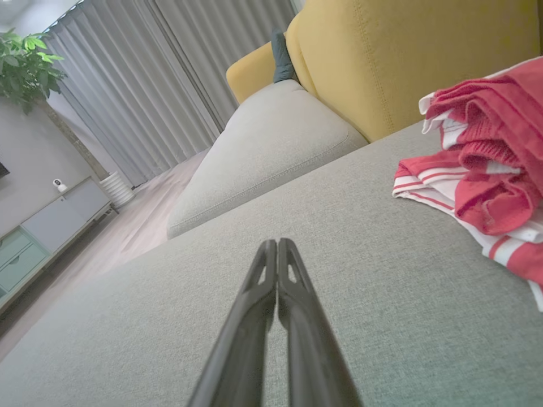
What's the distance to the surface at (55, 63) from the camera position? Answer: 3161 millimetres
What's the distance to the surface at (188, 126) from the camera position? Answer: 3793 millimetres
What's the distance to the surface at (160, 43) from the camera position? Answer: 3394 millimetres
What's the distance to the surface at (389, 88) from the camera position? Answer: 516 millimetres
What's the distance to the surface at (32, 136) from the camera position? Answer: 2907 millimetres
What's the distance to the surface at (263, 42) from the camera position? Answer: 3389 millimetres
